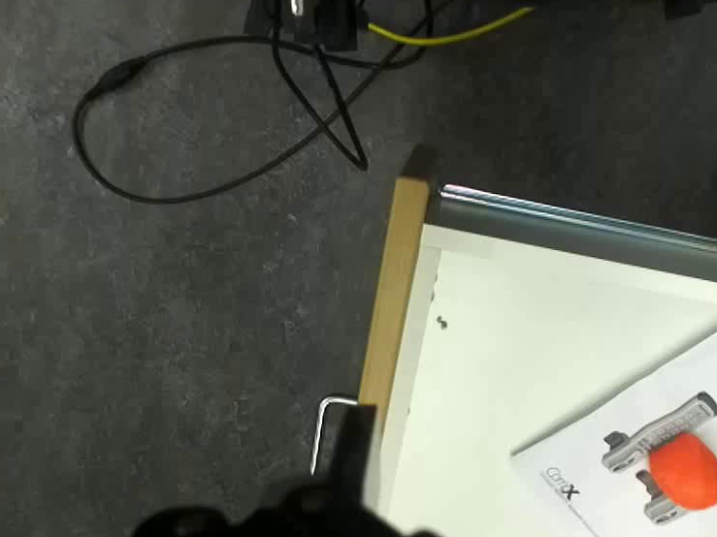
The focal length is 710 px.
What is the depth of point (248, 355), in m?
1.361
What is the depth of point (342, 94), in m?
1.163
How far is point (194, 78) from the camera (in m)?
1.175
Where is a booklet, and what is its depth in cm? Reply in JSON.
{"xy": [686, 410], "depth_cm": 53.5}
